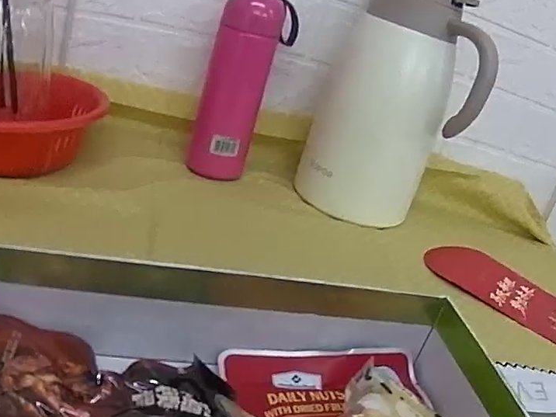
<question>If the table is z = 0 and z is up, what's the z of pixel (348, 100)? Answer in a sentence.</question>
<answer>Its height is 11.5 centimetres.</answer>
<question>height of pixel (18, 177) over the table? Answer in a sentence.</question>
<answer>It's 0.0 centimetres up.</answer>
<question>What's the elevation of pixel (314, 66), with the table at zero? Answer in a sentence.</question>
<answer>It's 12.4 centimetres up.</answer>
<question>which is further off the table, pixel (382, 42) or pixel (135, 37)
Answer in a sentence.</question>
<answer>Pixel (382, 42) is higher.</answer>
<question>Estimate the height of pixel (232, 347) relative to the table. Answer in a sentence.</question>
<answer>Its height is 1.9 centimetres.</answer>
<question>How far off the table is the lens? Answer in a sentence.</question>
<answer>It's 23.5 centimetres up.</answer>
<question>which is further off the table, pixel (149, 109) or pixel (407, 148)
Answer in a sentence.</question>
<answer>Pixel (407, 148) is higher.</answer>
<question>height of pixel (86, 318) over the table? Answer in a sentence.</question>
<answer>Its height is 3.0 centimetres.</answer>
